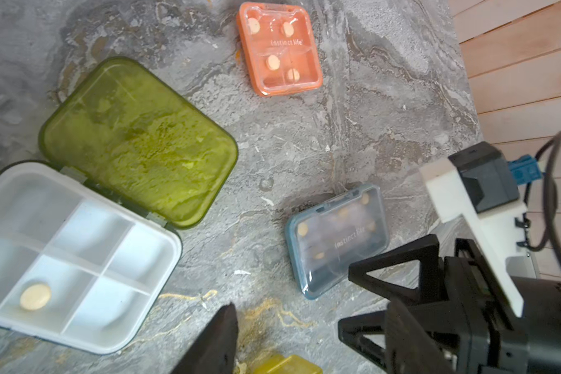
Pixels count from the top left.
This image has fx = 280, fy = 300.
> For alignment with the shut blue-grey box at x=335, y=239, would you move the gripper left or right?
right
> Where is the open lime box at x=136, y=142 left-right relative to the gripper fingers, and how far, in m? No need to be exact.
0.11 m to the left
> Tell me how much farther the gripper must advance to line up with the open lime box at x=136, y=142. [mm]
about 100 mm
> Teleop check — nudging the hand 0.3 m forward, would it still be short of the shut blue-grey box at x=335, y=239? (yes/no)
no
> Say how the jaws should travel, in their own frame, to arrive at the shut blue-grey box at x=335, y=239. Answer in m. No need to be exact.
0.02 m to the right, 0.09 m down and 0.13 m forward
